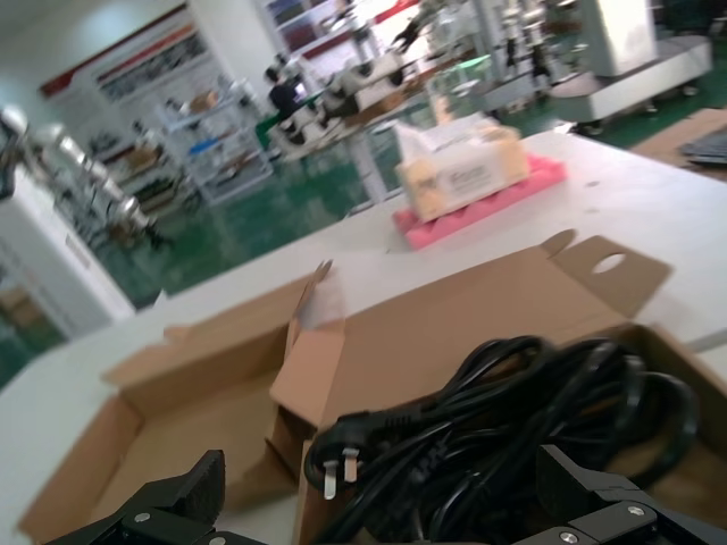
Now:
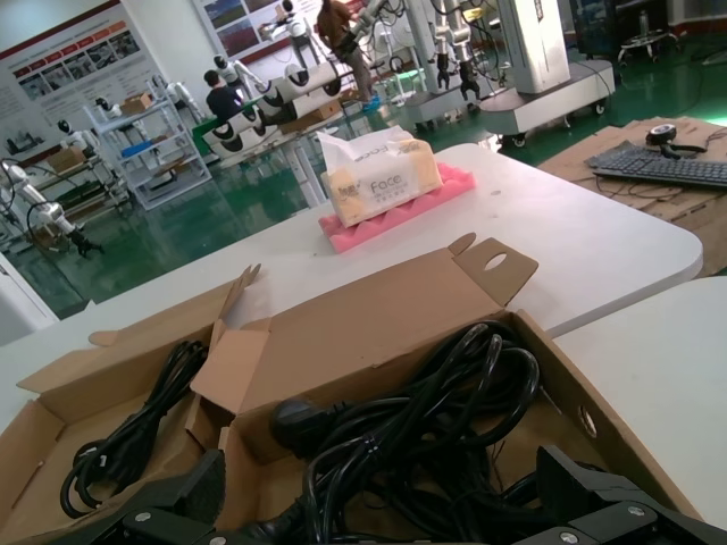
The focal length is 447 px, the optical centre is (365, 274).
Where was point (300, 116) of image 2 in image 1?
[363, 109]
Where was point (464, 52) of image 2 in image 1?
[535, 35]
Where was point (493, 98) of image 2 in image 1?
[565, 83]
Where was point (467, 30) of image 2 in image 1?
[539, 11]
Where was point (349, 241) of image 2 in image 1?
[426, 237]
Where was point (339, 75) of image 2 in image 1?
[401, 66]
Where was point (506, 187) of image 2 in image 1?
[605, 178]
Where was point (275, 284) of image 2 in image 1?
[347, 282]
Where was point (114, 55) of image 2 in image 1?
[184, 56]
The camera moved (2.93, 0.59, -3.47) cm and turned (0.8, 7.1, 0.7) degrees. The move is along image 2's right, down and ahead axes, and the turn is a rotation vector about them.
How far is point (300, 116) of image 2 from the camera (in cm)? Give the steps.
Match in image 1: (363, 109)
Lens distortion: small
Corrected for the turn = (363, 109) rotated by (-0.8, -7.1, -0.7) degrees = (305, 115)
Shift in x = 305 − 300 = 5 px, too small to triangulate
Depth by eye ≈ 184.0 cm
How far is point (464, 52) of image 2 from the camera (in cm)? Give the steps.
Match in image 1: (535, 35)
Lens distortion: small
Corrected for the turn = (535, 35) rotated by (-0.8, -7.1, -0.7) degrees = (470, 50)
Shift in x = 470 − 464 = 6 px, too small to triangulate
Depth by eye ≈ 218.9 cm
